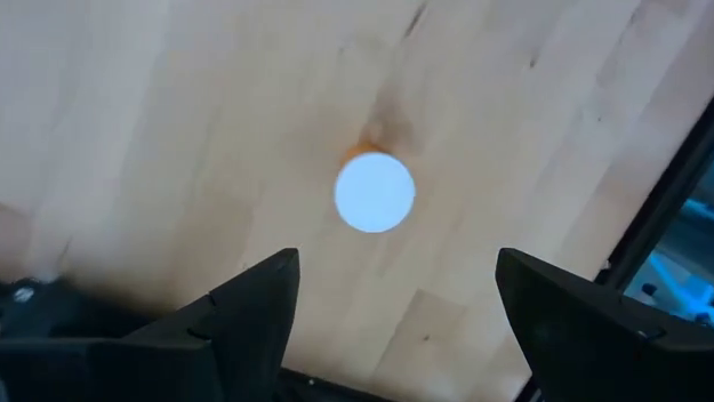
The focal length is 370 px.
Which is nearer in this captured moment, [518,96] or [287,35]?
[287,35]

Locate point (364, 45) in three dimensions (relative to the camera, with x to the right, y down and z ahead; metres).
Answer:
(0.005, -0.104, 0.247)

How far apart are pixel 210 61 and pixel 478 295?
0.269 meters

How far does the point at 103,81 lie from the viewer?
241mm

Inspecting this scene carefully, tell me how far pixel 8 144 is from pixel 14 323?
0.396 ft

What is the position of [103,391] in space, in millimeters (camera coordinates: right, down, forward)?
(-27, 20, 39)

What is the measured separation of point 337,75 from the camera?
0.251 m

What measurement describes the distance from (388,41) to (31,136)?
24.7 centimetres

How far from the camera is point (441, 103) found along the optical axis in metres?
0.262

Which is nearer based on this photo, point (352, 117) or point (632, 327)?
point (632, 327)

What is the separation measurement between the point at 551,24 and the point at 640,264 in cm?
21.2

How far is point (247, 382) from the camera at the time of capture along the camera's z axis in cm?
7.3

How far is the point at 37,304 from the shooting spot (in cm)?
25.3

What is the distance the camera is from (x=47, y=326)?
255mm

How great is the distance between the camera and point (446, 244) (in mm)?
292

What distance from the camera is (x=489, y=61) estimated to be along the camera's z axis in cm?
25.6

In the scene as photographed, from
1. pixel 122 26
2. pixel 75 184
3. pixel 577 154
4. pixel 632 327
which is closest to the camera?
pixel 632 327

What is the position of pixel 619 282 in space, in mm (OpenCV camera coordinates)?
(225, 70, 310)

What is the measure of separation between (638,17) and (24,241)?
0.464 meters

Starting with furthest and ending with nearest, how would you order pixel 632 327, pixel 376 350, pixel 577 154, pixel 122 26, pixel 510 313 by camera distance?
pixel 376 350
pixel 577 154
pixel 122 26
pixel 510 313
pixel 632 327

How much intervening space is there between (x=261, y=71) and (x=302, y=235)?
120mm

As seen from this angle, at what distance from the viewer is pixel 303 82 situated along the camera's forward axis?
25.1 cm

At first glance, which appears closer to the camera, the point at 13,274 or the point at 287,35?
the point at 287,35
